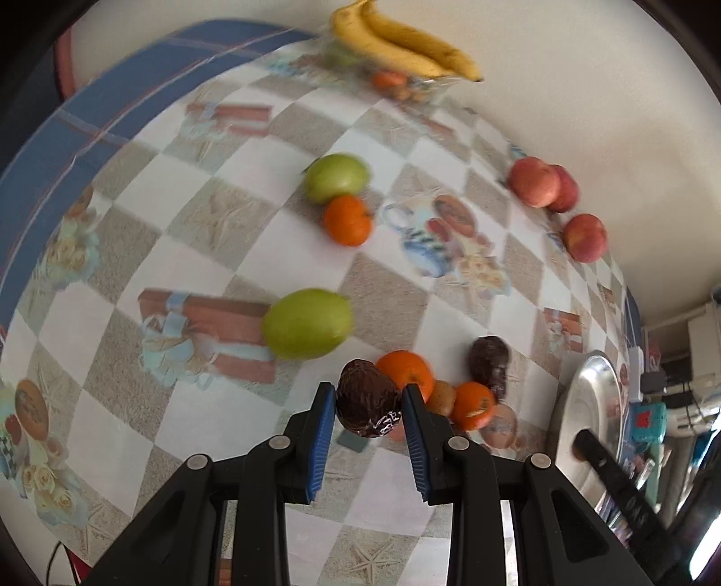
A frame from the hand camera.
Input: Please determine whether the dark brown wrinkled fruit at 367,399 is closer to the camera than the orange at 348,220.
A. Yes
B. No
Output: A
